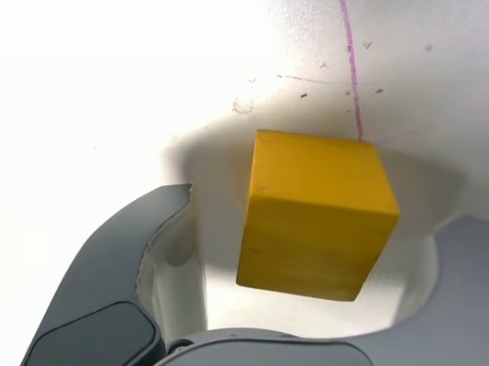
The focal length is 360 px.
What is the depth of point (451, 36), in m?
0.098
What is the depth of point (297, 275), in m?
0.109
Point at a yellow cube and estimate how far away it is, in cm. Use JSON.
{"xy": [316, 213], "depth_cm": 9.4}
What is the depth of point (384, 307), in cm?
17.8
